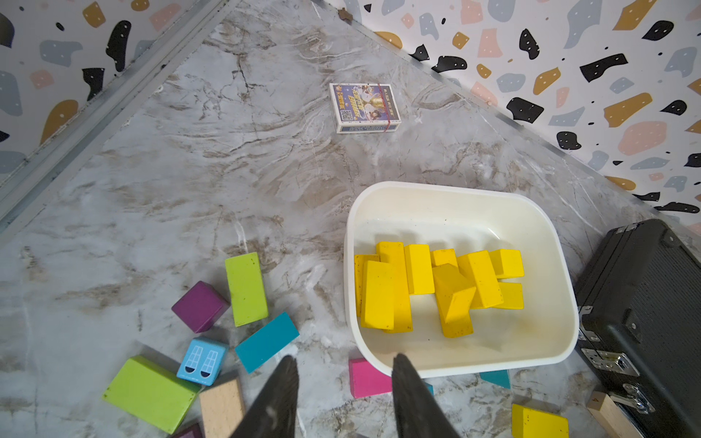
The range from the camera to the short yellow block at (378, 276) is 241 mm.
From where the picture was taken, the small teal cube at (200, 367) is about 200 mm away.
The span of the short yellow block at (378, 276) from edge to edge is 30 mm.
The real width of the small teal cube at (200, 367) is roughly 30 mm.
